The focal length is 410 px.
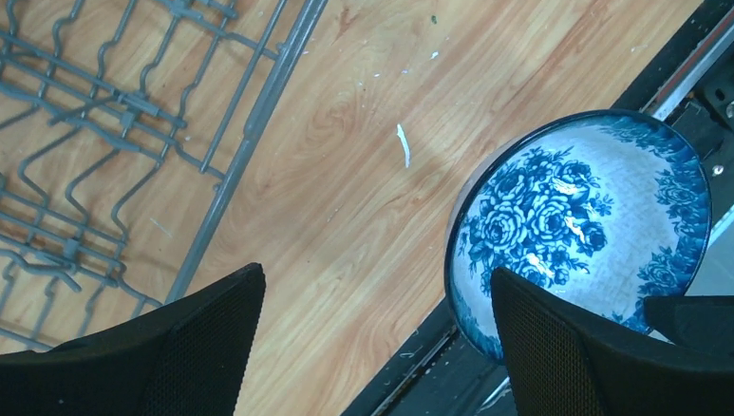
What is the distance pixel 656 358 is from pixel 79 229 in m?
0.353

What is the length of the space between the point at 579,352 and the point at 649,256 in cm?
14.0

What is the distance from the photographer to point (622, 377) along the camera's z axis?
64 mm

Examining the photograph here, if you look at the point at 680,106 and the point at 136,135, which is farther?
the point at 680,106

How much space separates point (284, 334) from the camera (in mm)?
337

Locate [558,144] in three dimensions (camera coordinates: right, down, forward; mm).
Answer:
(82, -27, 173)

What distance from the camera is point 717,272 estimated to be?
1.197 feet

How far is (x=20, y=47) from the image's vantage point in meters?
0.282

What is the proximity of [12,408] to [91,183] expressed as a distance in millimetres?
301

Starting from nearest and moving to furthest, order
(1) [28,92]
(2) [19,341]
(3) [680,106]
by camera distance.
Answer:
1. (1) [28,92]
2. (2) [19,341]
3. (3) [680,106]

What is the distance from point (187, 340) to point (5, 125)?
307 mm

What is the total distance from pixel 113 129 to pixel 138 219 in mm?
67

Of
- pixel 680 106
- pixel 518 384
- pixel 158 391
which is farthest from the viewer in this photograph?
pixel 680 106

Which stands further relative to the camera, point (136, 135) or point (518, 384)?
point (136, 135)

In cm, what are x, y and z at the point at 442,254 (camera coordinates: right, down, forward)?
(6.2, 3.8, 33.8)

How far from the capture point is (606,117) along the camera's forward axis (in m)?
0.144

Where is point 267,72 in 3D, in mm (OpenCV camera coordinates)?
(-72, -98, 302)

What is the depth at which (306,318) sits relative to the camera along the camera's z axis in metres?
0.336

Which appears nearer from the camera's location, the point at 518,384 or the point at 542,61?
the point at 518,384

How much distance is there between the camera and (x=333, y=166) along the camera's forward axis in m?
0.318

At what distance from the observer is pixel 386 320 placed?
344 mm

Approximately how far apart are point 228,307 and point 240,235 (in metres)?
0.220

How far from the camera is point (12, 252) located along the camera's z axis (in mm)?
302
